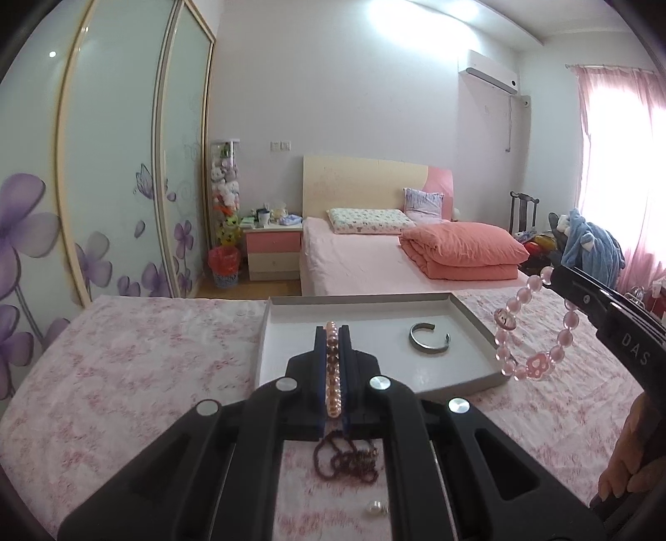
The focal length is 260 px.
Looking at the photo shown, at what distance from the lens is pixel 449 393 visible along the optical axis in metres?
0.242

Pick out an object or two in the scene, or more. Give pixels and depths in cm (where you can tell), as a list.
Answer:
- pink floral bedspread (137, 374): 24.7 cm
- flower-printed sliding wardrobe (104, 187)
- silver cuff bangle (429, 344)
- small pink pearl bracelet (333, 374)
- folded salmon quilt (462, 249): 120.3 cm
- single white pearl (374, 508)

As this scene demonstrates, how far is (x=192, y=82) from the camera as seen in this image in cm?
132.6

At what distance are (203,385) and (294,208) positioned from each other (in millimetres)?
2115

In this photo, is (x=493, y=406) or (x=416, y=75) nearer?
(x=493, y=406)

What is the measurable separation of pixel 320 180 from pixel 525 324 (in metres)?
1.997

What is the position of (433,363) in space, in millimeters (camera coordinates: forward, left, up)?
(315, -138, -125)

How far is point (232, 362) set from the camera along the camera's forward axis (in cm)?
30.2

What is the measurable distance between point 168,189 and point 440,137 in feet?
7.959

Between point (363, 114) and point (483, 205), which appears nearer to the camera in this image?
point (363, 114)

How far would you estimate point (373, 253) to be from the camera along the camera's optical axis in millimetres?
1555

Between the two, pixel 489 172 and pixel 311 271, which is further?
pixel 489 172

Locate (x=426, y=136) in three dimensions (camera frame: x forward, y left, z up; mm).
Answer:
(2136, -920, 1321)

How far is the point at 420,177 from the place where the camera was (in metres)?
2.226

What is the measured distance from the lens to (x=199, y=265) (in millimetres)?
1949

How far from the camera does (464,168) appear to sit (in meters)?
2.316

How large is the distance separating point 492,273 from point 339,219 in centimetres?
115.1

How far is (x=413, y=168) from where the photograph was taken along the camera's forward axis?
86.29 inches
